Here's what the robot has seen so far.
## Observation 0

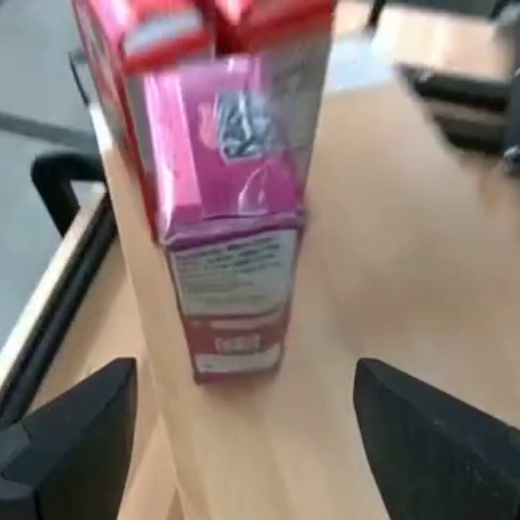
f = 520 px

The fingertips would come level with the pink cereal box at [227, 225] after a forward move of 4.1 cm.
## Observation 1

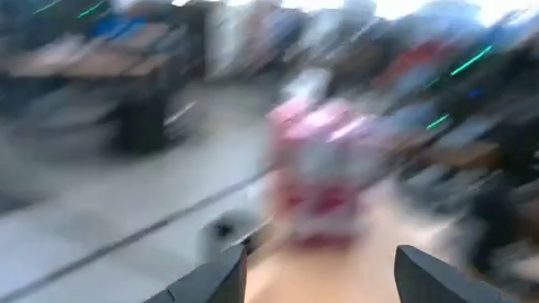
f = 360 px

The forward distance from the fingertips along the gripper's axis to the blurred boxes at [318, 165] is 30.6 cm.
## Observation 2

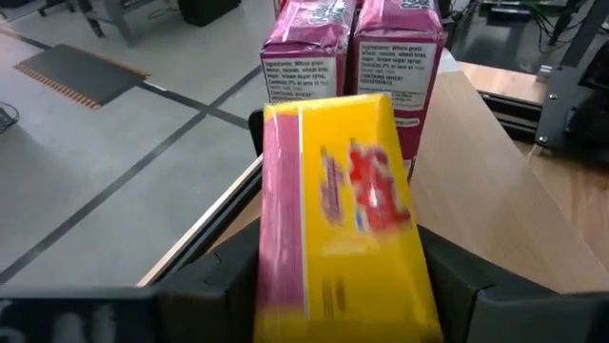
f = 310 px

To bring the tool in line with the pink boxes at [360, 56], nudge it right.
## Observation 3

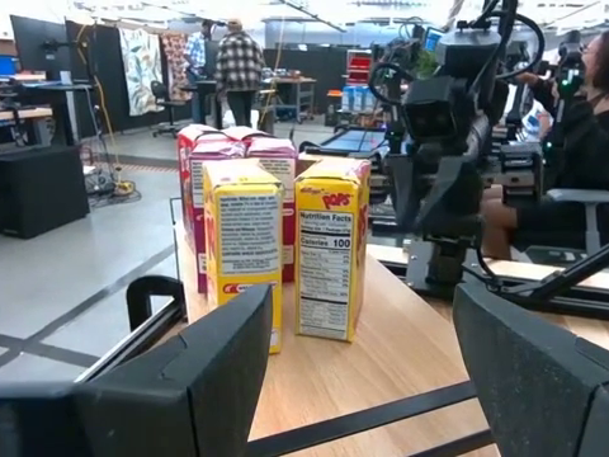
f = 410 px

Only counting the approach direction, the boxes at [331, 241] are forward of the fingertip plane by 15.9 cm.
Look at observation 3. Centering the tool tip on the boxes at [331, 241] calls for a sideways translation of 1.1 cm to the left.
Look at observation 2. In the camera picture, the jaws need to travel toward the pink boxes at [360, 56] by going up.
